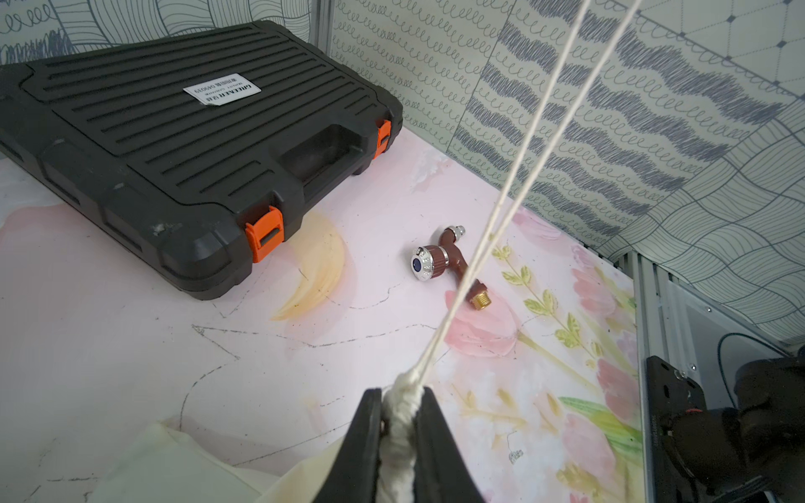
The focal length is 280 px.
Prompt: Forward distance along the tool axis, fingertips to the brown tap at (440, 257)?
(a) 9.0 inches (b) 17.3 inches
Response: a

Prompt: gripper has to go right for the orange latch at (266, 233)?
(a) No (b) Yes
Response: a

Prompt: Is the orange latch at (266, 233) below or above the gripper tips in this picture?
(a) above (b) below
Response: a

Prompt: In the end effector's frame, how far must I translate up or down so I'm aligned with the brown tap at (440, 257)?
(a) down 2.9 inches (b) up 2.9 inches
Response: a

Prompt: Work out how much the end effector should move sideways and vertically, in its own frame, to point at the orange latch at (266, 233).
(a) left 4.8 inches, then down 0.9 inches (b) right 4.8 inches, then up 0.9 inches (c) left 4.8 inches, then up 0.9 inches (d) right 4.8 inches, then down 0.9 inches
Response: a

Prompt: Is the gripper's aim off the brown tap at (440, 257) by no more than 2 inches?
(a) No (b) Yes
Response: a

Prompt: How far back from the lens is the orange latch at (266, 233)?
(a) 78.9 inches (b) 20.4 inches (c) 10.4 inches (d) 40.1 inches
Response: c

